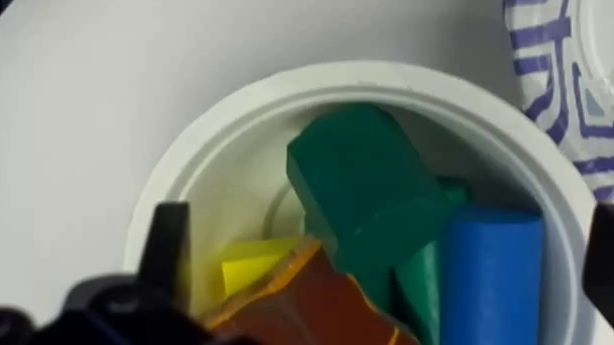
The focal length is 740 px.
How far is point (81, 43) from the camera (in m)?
0.298
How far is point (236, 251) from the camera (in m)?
0.267
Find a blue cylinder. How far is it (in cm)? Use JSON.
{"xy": [492, 301], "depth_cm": 24.5}
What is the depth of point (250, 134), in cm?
23.7
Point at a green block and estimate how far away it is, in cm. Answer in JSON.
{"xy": [357, 168], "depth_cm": 23.7}
